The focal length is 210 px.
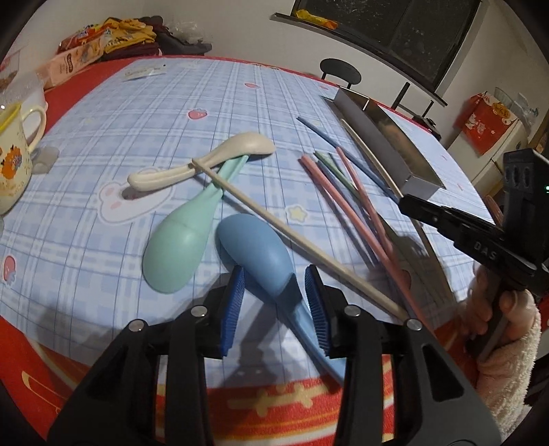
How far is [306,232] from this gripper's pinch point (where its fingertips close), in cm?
5.1

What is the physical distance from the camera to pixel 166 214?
140 millimetres

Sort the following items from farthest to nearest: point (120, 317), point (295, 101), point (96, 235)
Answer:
point (295, 101), point (96, 235), point (120, 317)

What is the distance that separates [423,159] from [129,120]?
0.424m

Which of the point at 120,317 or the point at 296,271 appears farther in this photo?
the point at 296,271

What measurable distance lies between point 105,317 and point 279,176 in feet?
0.598

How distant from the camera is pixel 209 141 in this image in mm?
200

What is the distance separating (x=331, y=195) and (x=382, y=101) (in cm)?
155.7

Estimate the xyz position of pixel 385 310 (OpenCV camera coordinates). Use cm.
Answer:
(9.0, 7.3, 14.2)

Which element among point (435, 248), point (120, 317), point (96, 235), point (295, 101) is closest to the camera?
point (120, 317)

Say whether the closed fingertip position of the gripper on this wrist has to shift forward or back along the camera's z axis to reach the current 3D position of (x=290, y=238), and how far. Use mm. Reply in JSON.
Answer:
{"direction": "forward", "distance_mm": 21}

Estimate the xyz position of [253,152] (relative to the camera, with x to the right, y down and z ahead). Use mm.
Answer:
(-20, -62, 188)

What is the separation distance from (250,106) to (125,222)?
9.16 inches

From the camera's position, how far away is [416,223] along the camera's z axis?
7.07 inches

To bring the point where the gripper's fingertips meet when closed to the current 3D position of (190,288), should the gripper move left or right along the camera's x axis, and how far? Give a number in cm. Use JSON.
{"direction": "left", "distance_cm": 5.1}

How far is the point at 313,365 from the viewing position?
10.7 centimetres

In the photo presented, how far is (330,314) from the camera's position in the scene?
0.076m

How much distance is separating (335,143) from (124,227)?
26.0cm

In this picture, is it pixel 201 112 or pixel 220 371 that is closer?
pixel 220 371

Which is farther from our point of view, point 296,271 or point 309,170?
point 309,170

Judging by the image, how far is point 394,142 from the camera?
329mm

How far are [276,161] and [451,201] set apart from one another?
1.224ft

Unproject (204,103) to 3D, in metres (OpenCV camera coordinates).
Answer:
(-0.096, -0.159, 0.247)

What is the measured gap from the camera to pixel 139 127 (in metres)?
0.188

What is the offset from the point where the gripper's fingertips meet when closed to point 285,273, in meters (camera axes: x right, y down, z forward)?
(0.007, -0.002, -0.005)

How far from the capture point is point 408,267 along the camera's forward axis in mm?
177

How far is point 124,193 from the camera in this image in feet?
0.455
